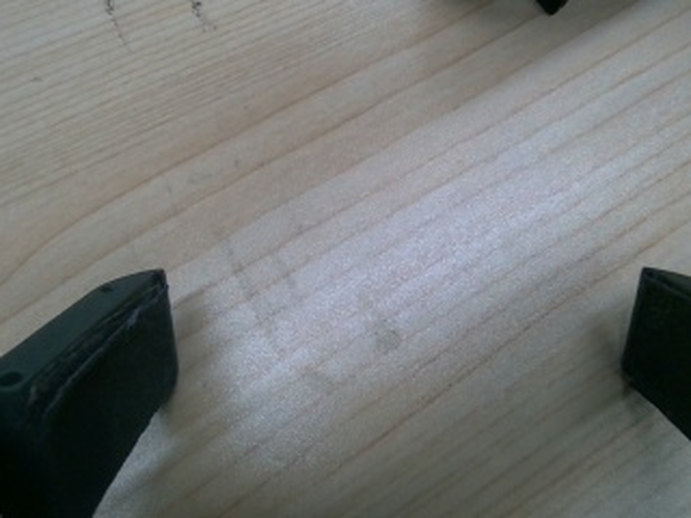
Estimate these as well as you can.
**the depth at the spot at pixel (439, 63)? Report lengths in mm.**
121 millimetres

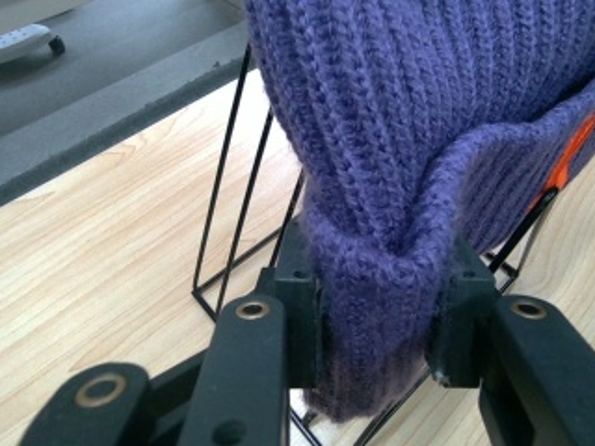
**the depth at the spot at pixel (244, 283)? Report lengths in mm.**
312 millimetres

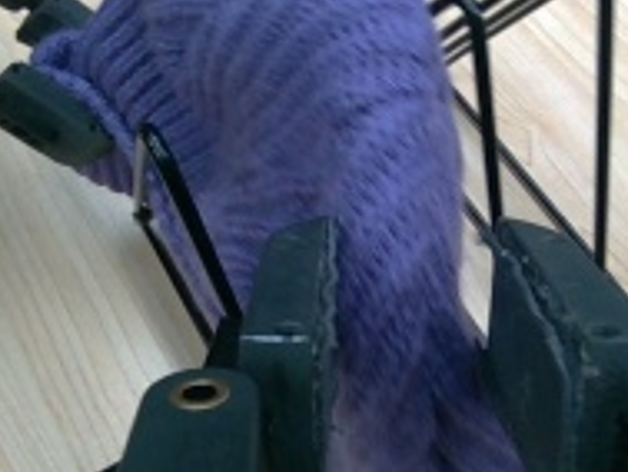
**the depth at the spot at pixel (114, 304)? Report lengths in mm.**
296 millimetres

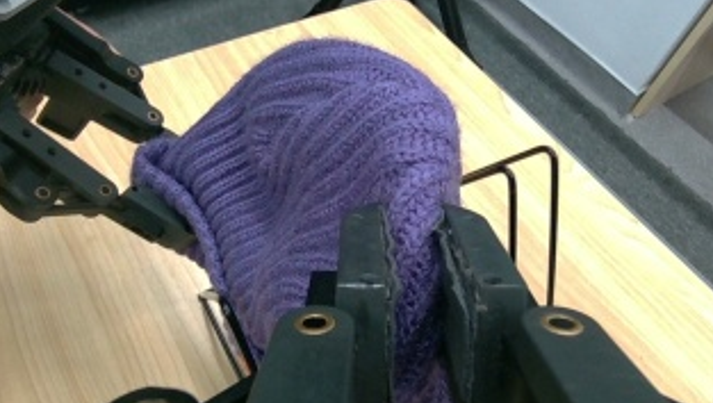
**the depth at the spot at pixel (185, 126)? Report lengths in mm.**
440 millimetres

